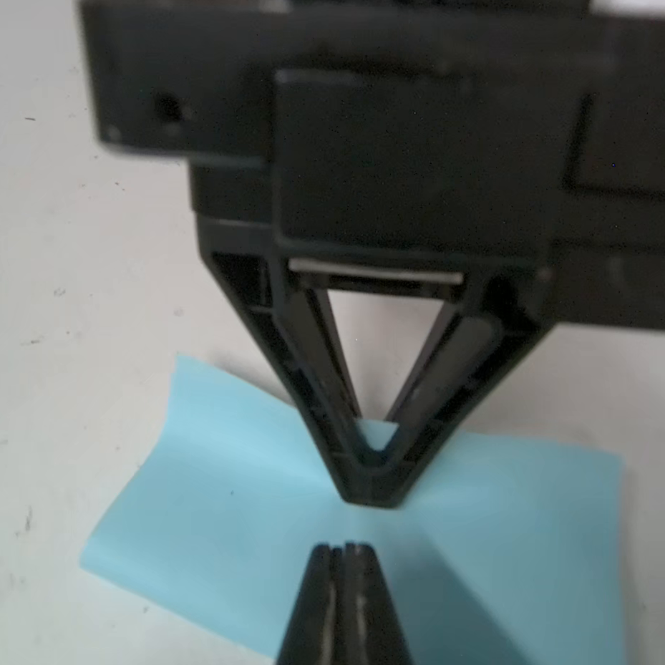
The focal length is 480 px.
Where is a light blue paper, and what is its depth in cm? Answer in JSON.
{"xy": [497, 547], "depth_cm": 12.2}
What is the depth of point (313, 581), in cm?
8.2
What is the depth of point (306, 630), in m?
0.072
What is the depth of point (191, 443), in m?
0.136
